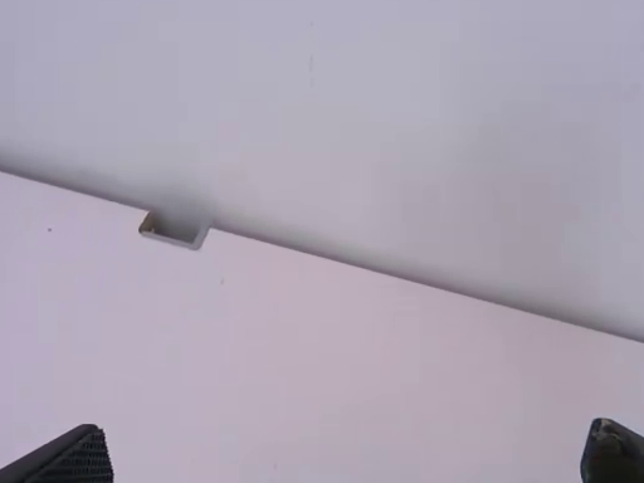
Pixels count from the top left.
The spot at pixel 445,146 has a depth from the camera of 399 mm.
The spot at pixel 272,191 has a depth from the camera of 488 mm.
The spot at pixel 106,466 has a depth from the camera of 95 mm.
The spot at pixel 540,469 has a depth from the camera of 399 mm.
